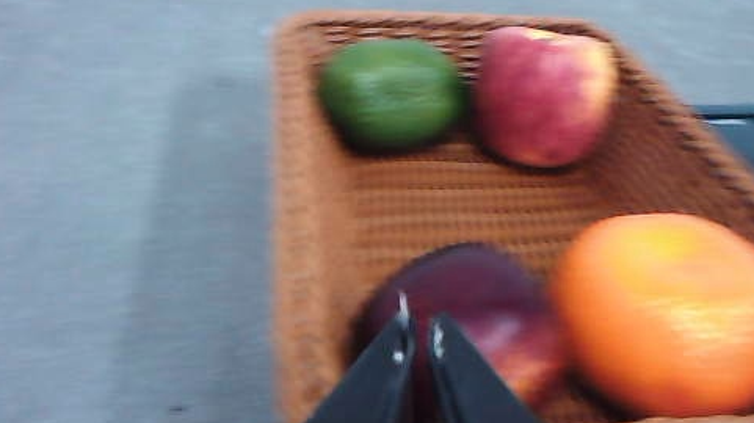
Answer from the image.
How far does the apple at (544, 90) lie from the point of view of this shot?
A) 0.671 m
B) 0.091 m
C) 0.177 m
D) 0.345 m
D
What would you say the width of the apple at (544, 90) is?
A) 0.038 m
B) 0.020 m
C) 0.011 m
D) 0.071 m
D
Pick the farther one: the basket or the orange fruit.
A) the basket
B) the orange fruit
A
